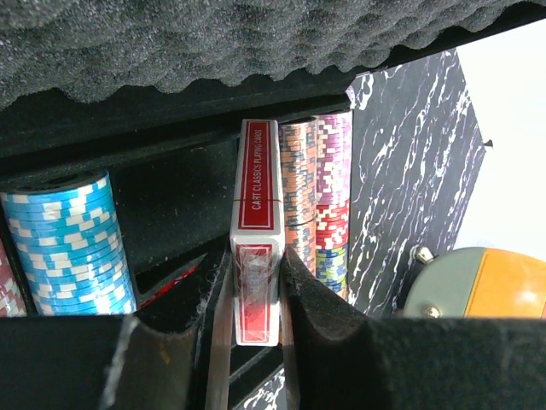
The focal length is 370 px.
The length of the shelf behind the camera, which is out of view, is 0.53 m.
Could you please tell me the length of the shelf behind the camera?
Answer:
0.53 m
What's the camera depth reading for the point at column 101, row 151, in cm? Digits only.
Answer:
14.2
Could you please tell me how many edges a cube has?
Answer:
12 edges
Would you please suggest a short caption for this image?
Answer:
Gripper handling a playing card box
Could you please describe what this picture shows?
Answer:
A black gripper holds a red and white box of playing cards over a black case containing stacks of colourful poker chips, with grey foam above and a black and white marbled surface to the right.
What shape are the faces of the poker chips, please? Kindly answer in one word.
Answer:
Round
